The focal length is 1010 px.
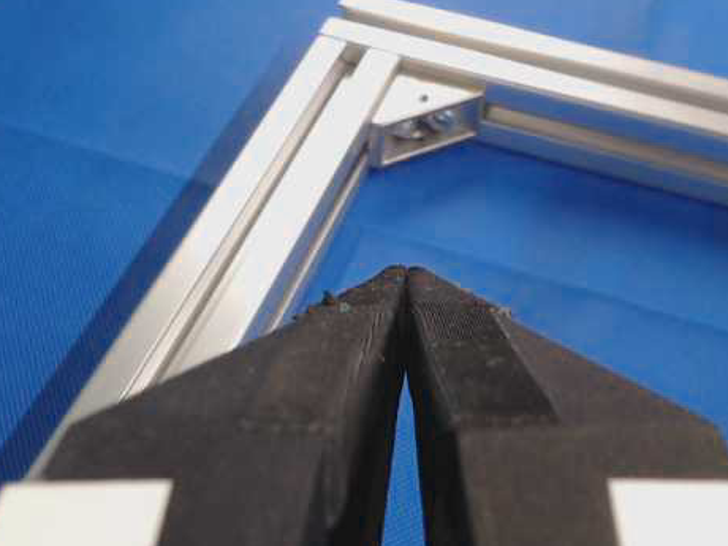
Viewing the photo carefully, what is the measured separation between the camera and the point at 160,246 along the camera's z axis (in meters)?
0.262

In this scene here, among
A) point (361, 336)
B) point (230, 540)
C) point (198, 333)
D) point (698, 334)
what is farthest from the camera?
point (698, 334)

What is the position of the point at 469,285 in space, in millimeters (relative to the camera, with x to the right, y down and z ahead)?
(27, 3, 259)

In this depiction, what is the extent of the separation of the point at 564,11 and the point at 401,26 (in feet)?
0.276

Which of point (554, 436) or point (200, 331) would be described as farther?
point (200, 331)

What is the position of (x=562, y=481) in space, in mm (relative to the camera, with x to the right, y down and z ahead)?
(14, 14, 69)

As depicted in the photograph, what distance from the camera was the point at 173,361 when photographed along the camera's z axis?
213 millimetres

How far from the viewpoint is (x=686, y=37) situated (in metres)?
0.335

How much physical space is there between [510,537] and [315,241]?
0.190m

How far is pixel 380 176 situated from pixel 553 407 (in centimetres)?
20.5

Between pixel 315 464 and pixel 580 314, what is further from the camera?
pixel 580 314

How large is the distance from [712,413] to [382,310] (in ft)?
0.452

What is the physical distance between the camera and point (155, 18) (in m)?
0.326

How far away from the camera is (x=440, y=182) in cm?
28.3

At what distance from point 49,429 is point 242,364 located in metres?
0.144

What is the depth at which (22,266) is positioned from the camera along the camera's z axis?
0.838ft

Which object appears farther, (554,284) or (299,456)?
(554,284)

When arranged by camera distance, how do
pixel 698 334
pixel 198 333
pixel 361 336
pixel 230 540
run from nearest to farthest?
1. pixel 230 540
2. pixel 361 336
3. pixel 198 333
4. pixel 698 334

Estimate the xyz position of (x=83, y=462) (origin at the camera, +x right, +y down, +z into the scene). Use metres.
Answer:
(-0.020, 0.014, 0.073)

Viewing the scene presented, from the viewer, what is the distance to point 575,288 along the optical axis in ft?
0.853

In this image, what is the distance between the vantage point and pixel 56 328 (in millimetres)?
243

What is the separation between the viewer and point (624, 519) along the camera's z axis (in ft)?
0.215

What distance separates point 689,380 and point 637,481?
0.185 metres
